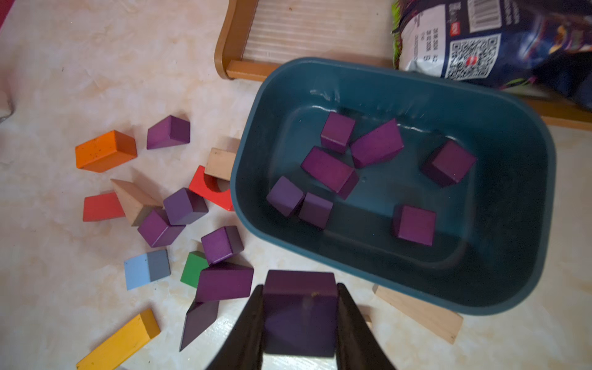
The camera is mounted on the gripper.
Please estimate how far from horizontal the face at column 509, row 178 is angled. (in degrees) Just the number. 87
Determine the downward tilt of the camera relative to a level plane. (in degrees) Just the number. 78
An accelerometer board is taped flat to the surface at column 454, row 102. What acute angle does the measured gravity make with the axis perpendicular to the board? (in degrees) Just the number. 85
